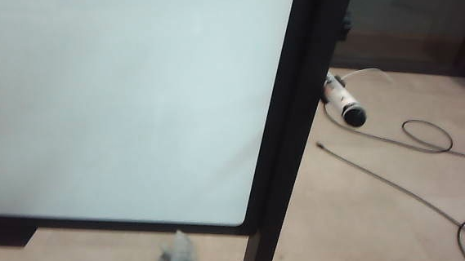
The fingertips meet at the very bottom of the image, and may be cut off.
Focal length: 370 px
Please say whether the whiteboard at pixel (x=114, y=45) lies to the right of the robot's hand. no
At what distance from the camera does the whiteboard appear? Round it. 11 inches
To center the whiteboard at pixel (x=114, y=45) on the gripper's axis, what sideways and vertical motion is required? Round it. left 3 inches, down 1 inch
